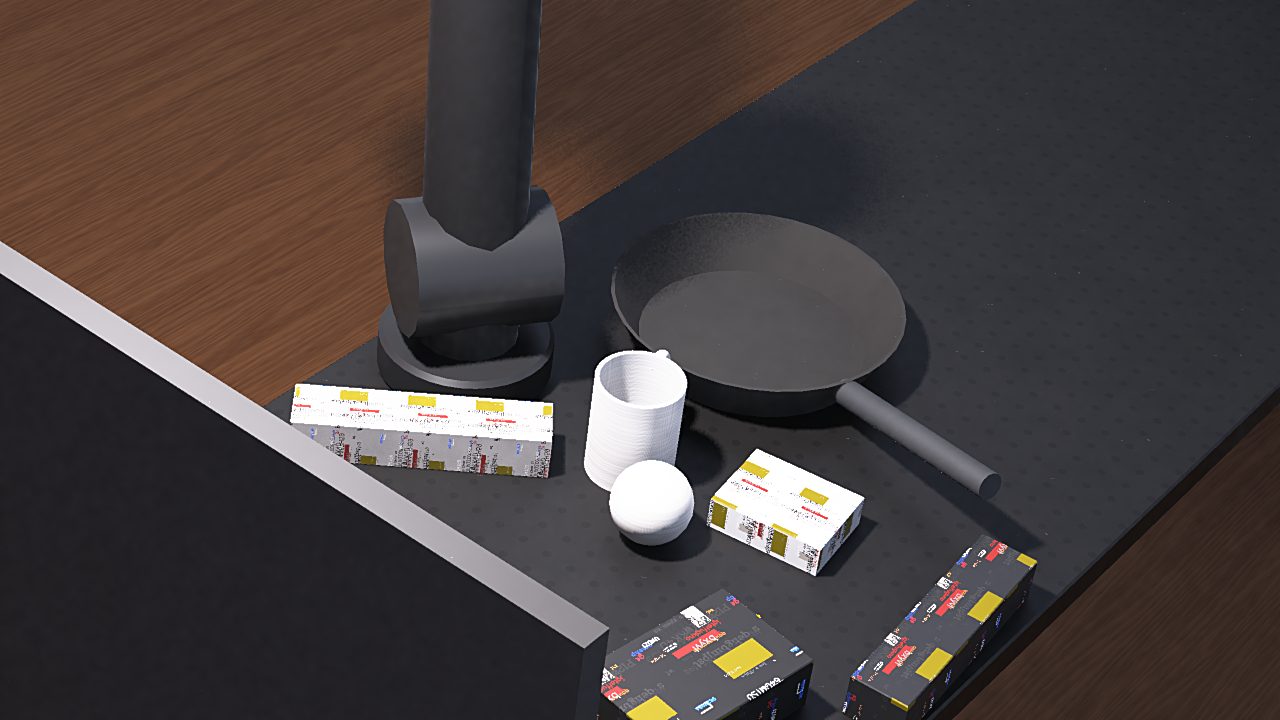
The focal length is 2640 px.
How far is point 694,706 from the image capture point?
5.759 feet

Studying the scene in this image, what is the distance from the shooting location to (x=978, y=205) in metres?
2.348

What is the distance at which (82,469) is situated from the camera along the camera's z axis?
150.9cm

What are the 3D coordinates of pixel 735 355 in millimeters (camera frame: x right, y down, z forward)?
(77, -4, 2129)

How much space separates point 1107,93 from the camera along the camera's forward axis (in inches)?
99.39

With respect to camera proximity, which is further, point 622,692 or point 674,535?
point 674,535

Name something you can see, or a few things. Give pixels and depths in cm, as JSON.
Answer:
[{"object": "pan", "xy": [775, 324], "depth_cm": 216.8}, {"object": "box", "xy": [427, 429], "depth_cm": 196.3}]

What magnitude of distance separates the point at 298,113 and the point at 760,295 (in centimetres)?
181.7

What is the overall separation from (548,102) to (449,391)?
2006 millimetres

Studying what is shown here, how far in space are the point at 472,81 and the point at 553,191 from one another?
189.8 cm

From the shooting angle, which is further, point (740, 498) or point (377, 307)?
point (377, 307)

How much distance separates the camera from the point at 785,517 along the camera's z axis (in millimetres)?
1943

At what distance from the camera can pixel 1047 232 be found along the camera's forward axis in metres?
2.326

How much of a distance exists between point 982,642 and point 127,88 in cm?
231.7

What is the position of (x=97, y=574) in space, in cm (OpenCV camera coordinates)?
(-31.9, 12.6, 155.0)

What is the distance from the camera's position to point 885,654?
1826 mm

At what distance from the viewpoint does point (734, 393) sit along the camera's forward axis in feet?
6.702

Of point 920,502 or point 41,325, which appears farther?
point 920,502
